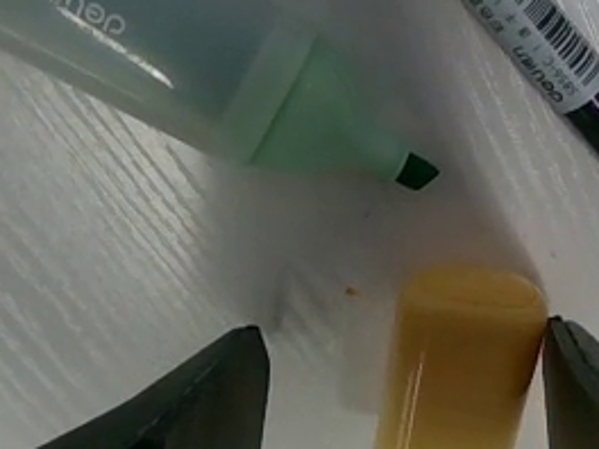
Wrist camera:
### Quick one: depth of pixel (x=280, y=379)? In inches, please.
Pixel (x=280, y=379) sits about 6.3 in away.

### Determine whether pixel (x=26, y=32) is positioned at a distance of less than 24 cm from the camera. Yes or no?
yes

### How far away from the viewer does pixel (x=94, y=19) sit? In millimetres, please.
Its depth is about 119 mm.

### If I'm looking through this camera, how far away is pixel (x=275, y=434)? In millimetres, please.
Estimated at 167 mm.

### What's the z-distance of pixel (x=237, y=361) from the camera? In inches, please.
Its depth is about 5.0 in.

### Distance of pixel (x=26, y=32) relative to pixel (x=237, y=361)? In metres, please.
It's about 0.051 m.

